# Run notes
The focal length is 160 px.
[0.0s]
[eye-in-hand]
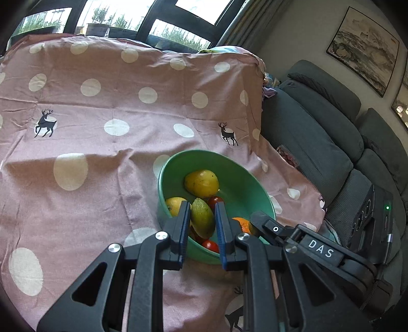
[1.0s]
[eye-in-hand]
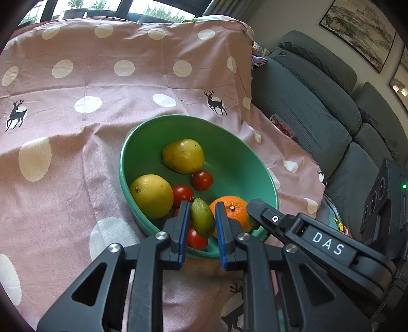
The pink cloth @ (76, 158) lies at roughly 6 inches from the camera.
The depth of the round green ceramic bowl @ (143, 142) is 7 inches.
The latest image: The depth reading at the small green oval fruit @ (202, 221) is 5 inches.
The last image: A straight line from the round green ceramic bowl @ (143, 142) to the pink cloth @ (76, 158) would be 4 inches long.
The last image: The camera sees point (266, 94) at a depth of 24 inches.
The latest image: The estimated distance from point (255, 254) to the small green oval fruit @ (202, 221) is 2 inches.
